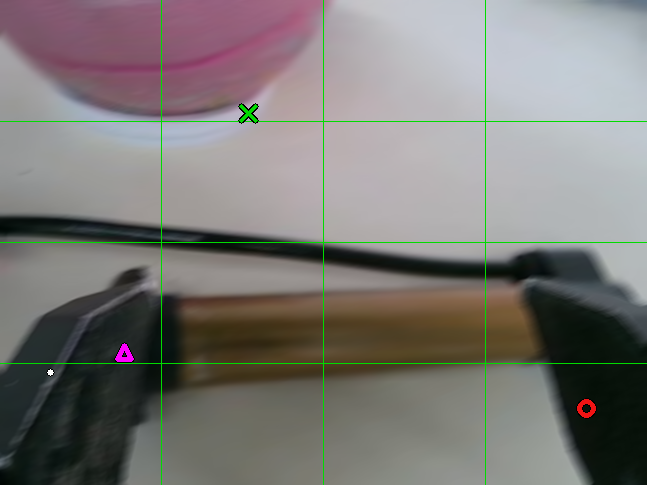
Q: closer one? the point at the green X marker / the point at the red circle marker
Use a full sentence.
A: Between the point at the green X marker and the point at the red circle marker, the one closer to the camera is the point at the red circle marker.
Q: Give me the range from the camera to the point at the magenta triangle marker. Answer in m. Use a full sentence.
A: The camera sees the point at the magenta triangle marker at a depth of 0.082 m.
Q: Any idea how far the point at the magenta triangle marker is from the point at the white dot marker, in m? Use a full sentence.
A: Between the point at the magenta triangle marker and the point at the white dot marker, the distance is 0.021 m.
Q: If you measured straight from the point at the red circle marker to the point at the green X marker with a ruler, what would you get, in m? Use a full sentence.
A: The point at the green X marker lies at a distance from the point at the red circle marker of about 0.257 m.
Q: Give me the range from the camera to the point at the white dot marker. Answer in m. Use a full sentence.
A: Seen from the camera, the point at the white dot marker lies at a depth of 0.061 m.
